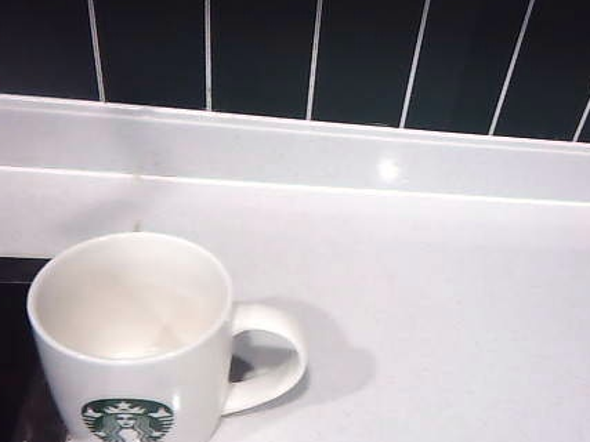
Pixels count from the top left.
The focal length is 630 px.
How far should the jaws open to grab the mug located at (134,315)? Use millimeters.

approximately 93mm

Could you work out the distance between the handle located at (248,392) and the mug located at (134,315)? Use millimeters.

approximately 72mm

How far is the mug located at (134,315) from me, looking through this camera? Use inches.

approximately 13.1in

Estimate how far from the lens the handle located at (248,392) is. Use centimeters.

approximately 33.8cm

